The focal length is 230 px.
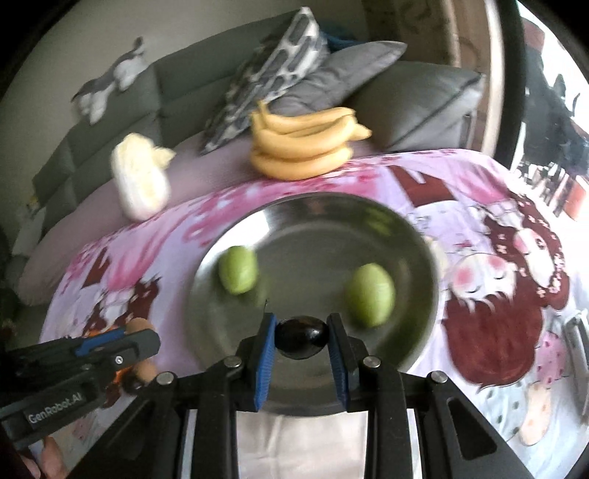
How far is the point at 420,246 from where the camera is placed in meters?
0.19

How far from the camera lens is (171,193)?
1.469 ft

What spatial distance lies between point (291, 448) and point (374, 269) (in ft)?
0.53

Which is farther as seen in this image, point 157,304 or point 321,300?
point 157,304

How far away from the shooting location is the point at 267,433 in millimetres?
140

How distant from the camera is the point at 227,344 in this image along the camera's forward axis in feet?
0.64

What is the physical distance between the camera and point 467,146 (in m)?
0.38

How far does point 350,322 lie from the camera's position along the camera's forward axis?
193 mm

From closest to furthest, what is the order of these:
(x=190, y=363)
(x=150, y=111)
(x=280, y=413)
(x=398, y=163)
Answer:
(x=280, y=413) < (x=190, y=363) < (x=398, y=163) < (x=150, y=111)

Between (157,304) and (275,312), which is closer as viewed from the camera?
(275,312)

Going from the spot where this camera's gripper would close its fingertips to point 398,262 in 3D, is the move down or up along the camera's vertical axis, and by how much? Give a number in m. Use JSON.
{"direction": "up", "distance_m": 0.034}

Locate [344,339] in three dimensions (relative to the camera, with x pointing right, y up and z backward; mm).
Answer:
(20, -35, -94)

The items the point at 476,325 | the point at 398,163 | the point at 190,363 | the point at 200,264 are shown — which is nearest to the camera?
the point at 476,325

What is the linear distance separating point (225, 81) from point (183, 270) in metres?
0.89

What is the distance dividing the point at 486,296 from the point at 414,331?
102 mm

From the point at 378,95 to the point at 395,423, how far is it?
1.756 feet

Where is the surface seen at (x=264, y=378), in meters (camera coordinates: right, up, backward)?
(-0.013, -0.046, -0.078)

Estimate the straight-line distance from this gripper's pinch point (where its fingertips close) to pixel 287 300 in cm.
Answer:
9.3

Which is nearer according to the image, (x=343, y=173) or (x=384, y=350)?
(x=384, y=350)

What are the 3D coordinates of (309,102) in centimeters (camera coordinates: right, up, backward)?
(2.4, 35.3, -42.0)

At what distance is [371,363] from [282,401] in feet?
0.31

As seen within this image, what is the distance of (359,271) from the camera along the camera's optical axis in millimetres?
188

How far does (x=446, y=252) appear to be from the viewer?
21.3 cm

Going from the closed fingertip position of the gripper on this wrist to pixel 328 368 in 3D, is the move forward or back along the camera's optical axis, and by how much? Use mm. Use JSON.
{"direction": "forward", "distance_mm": 41}

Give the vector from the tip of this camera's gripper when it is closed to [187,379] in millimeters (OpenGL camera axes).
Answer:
(-44, -9, 59)

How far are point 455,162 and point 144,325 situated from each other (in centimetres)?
49.7

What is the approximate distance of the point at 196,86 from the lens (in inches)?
27.37
